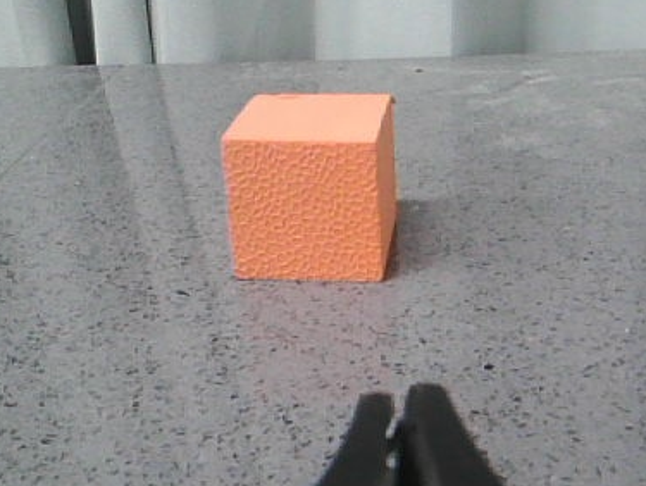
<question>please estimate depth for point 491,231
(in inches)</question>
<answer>14.5</answer>
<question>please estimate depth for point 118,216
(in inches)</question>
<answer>16.1</answer>
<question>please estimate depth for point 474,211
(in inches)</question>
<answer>15.4</answer>
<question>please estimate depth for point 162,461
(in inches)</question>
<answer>9.9</answer>
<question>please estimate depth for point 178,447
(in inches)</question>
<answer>10.1</answer>
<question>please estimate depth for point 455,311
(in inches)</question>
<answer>12.3</answer>
